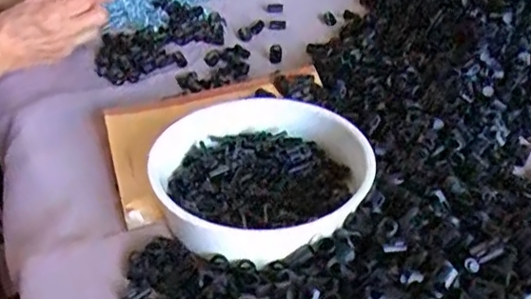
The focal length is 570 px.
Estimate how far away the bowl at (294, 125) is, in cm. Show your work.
Opposite edges: (147, 173), (376, 173)
Real size ~ 17.7 cm
Apparent size = 376 - 147 = 229 px
Depth = focal length * real size / apparent size = 570 * 17.7 / 229 = 44.1 cm
